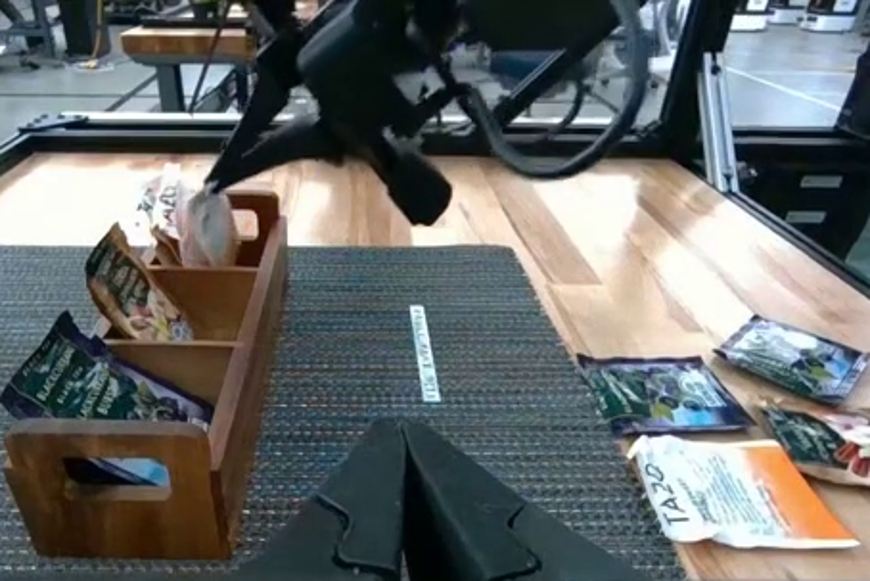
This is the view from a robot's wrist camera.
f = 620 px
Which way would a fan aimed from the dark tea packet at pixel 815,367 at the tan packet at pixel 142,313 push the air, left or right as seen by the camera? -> left
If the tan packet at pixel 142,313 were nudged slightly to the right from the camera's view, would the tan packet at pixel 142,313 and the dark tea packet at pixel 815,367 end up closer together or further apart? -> closer together
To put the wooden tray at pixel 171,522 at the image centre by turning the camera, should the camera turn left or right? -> left
